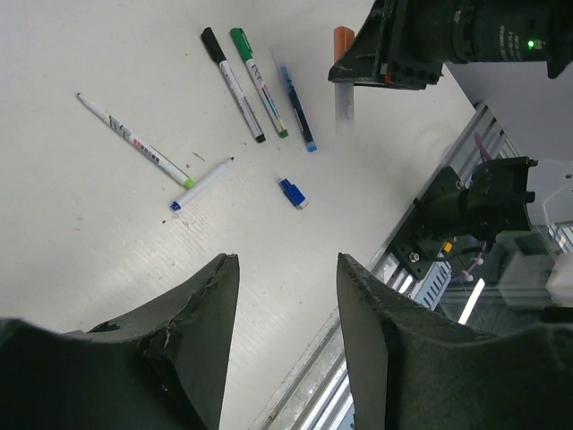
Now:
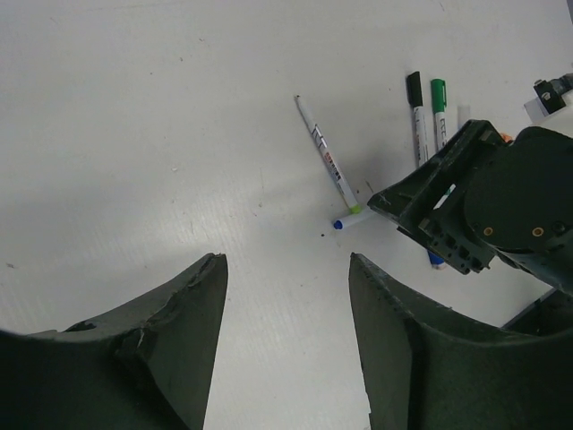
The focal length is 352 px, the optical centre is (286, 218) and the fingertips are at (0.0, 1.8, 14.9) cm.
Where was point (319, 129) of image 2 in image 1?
[114, 119]
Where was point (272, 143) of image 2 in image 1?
[68, 151]
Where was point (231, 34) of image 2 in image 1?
out of view
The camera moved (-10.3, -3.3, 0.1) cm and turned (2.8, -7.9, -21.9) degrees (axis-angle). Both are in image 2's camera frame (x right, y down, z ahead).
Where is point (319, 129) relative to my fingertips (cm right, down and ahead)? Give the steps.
Match in image 1: (114, 119)
Lens distortion: small
Without the rotation = (114, 119) rotated by (-2.8, 7.9, 21.9) degrees = (214, 97)
Shift in x = 214 − 319 = -105 px
Pixels from centre = 214 − 286 = -72 px
Depth = (focal length × move right − pixels from centre × move ahead) ÷ shift = (352 × (-10.3) − (-72) × 0.1) ÷ (-105) = (-3625.6 − (-7.2)) ÷ (-105) = -3618.4 ÷ (-105) = 34.5 cm
Right of the camera = (x − centre x) × depth ÷ focal length = (319 − 286) × 34.5 ÷ 352 = 3.2 cm
Down from the camera = (y − centre y) × depth ÷ focal length = (129 − 218) × 34.5 ÷ 352 = -8.7 cm
Offset = (right, down, depth) − fingertips = (3.2, -8.7, 34.5) − (0.0, 1.8, 14.9) = (3.2, -10.5, 19.6) cm
Between the fingers? no
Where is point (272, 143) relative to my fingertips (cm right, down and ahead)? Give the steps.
Match in image 1: (68, 151)
Lens distortion: small
Without the rotation = (68, 151) rotated by (-2.8, 7.9, 21.9) degrees = (165, 110)
Shift in x = 165 − 272 = -107 px
Pixels from centre = 165 − 286 = -121 px
Depth = (focal length × move right − pixels from centre × move ahead) ÷ shift = (352 × (-10.3) − (-121) × 0.1) ÷ (-107) = (-3625.6 − (-12.1)) ÷ (-107) = -3613.5 ÷ (-107) = 33.8 cm
Right of the camera = (x − centre x) × depth ÷ focal length = (272 − 286) × 33.8 ÷ 352 = -1.3 cm
Down from the camera = (y − centre y) × depth ÷ focal length = (143 − 218) × 33.8 ÷ 352 = -7.2 cm
Offset = (right, down, depth) − fingertips = (-1.3, -7.2, 33.8) − (0.0, 1.8, 14.9) = (-1.3, -9.0, 18.9) cm
Between the fingers? no
